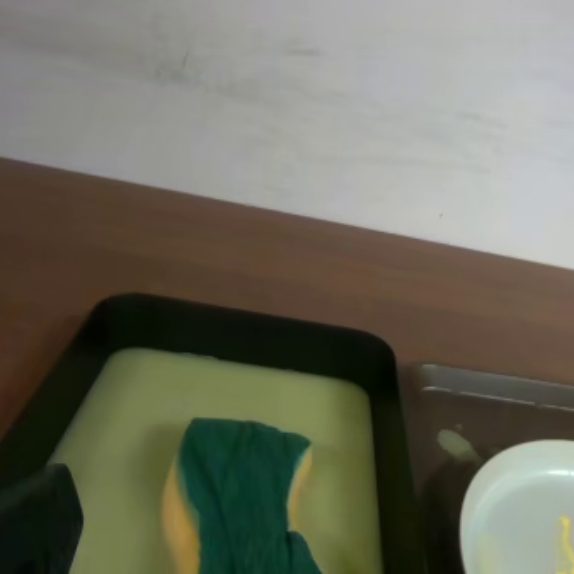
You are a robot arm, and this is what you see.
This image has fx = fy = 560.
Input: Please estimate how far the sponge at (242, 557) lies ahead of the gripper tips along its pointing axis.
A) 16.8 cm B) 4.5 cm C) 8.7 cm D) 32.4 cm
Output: C
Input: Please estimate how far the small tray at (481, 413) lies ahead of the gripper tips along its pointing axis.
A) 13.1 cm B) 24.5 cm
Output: B
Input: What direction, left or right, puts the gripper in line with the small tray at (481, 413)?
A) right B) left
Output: A
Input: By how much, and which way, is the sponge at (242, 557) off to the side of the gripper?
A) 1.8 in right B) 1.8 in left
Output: B
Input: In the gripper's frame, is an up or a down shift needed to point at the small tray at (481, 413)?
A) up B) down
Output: B
